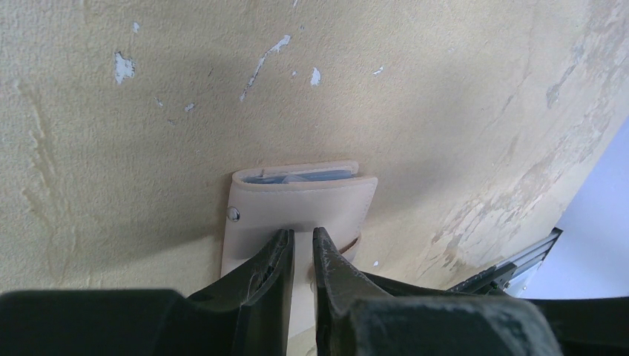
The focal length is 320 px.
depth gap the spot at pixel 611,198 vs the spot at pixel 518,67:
312 mm
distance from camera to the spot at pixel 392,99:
169 mm
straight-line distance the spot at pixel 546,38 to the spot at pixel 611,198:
476 mm
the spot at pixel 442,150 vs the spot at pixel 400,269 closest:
The spot at pixel 442,150
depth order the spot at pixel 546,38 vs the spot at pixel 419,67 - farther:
The spot at pixel 546,38
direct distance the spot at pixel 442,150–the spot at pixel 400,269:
116 mm
